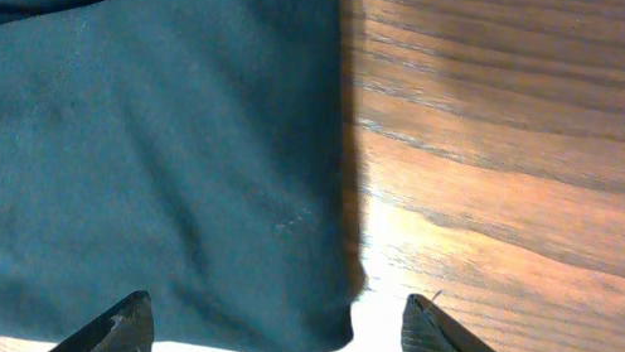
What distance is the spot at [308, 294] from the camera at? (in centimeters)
Roughly 17.4 cm.
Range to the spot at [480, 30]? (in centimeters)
That's 15.1 cm.
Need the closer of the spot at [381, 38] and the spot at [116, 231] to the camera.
The spot at [381, 38], I think.
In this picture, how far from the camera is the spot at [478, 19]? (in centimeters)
The spot at [478, 19] sits about 15.0 cm away.
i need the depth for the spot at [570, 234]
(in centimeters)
The camera is 16.1 cm from the spot at [570, 234].
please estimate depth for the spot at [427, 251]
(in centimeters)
The spot at [427, 251] sits about 17.0 cm away.
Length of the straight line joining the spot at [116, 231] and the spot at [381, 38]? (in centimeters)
~14.5 cm
